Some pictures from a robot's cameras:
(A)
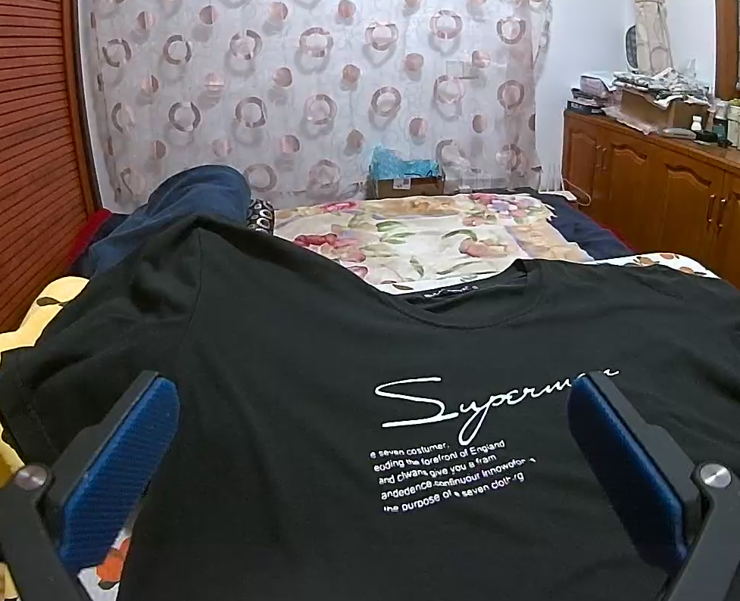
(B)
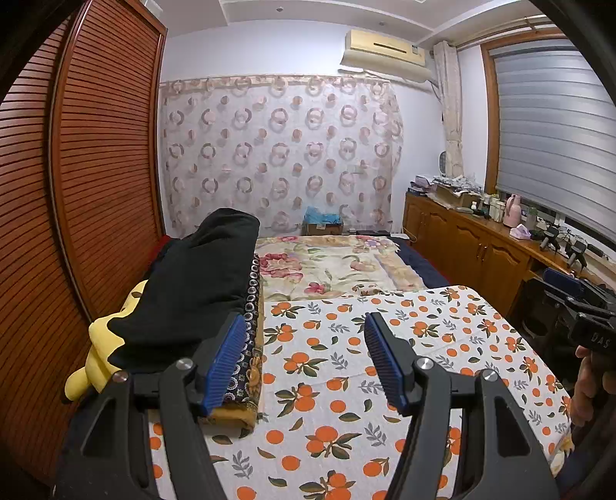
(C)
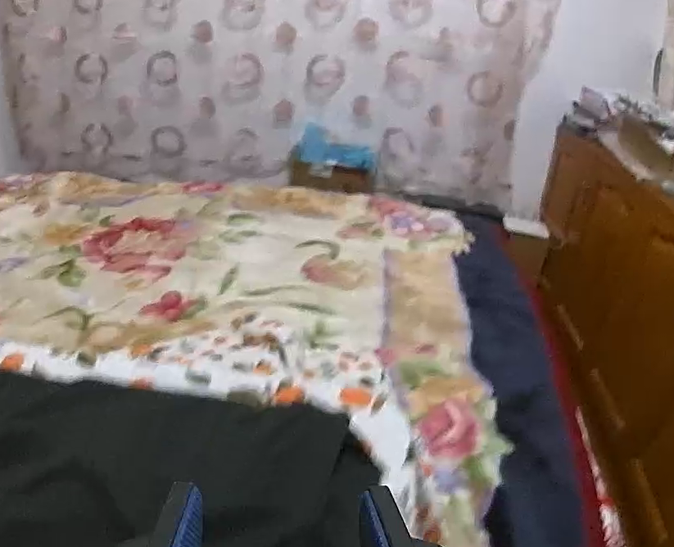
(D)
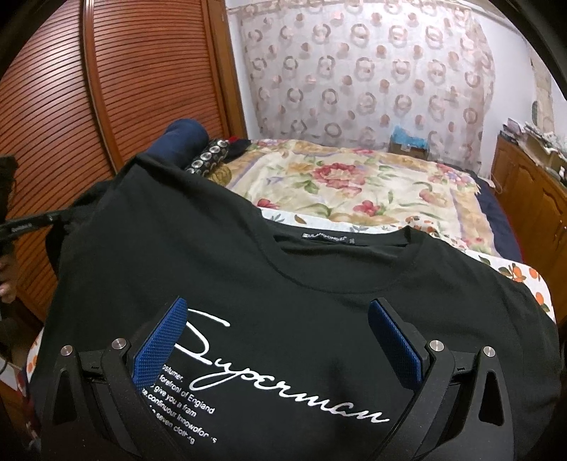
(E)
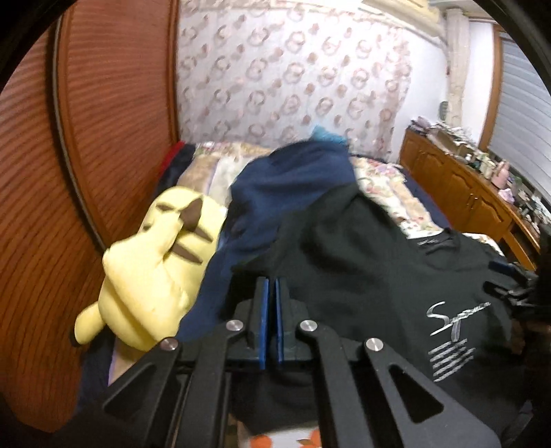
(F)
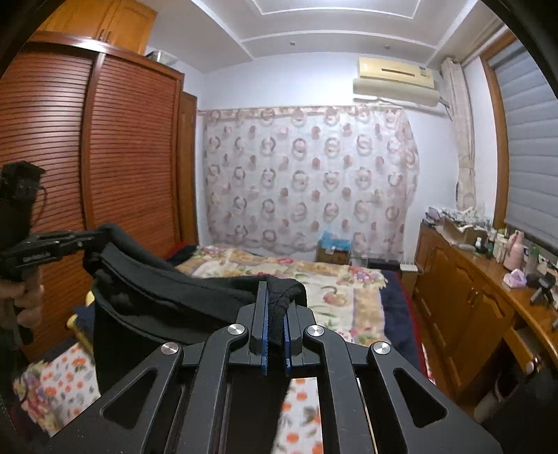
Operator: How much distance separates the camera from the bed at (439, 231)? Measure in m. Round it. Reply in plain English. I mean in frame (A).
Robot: 1.3 metres from the camera.
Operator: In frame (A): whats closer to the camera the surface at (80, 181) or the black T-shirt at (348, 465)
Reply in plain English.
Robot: Looks like the black T-shirt at (348, 465).
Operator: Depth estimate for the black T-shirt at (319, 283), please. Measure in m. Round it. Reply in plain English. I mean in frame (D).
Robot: About 0.2 metres.
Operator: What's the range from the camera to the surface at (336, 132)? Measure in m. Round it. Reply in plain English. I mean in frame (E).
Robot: Roughly 1.8 metres from the viewpoint.
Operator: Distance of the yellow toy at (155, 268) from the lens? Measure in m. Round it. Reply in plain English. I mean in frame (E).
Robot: Its depth is about 0.3 metres.
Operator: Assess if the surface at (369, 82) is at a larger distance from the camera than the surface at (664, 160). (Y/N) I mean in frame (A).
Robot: Y
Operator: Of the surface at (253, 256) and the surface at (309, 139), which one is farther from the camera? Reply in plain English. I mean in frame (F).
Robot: The surface at (309, 139) lies farther out.
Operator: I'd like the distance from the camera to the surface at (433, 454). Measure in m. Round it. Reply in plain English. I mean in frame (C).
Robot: Looks like 0.6 metres.
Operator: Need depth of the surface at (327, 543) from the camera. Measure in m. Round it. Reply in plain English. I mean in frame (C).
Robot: Its depth is about 0.2 metres.
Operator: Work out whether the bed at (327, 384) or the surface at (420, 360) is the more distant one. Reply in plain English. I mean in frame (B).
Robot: My answer is the bed at (327, 384).
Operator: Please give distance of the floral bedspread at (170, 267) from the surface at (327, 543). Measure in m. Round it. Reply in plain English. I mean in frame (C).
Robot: approx 0.9 metres
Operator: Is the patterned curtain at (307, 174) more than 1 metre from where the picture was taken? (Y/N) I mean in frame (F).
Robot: Y
